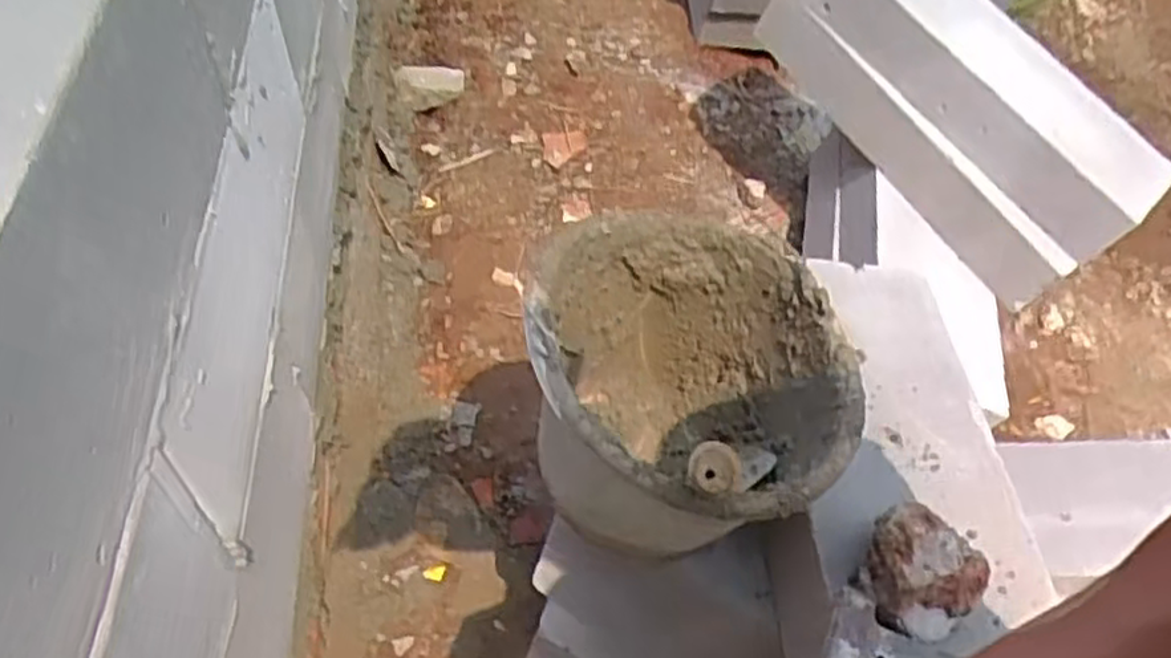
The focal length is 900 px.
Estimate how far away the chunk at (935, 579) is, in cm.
65.0
